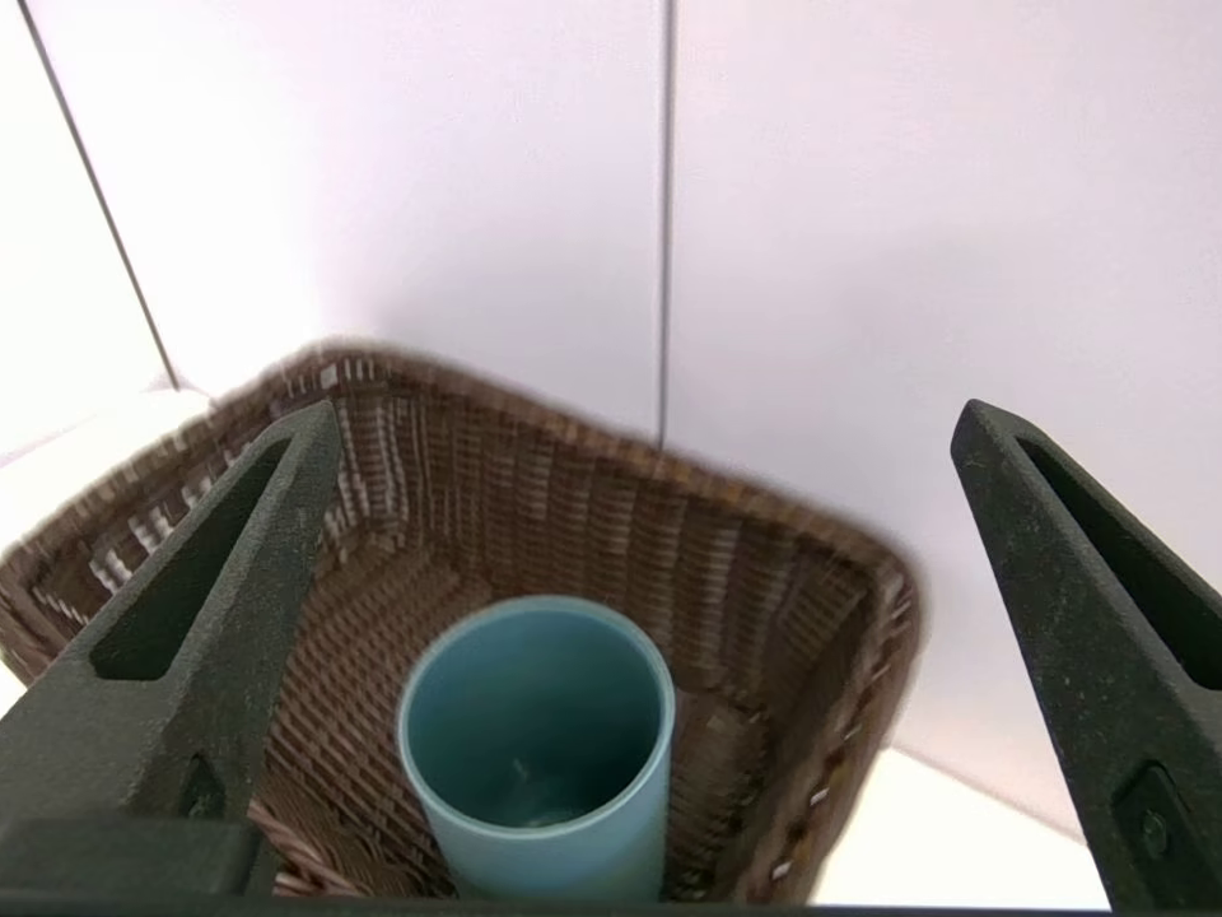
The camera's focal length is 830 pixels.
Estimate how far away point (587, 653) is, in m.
0.25
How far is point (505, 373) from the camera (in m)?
0.37
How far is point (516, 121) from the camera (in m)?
0.29
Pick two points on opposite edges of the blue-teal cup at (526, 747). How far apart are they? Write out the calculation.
Real span ≈ 7.1 cm
Opposite edges: (399, 745), (669, 750)
Apparent span = √((669 − 399)² + (750 − 745)²) = 270 px
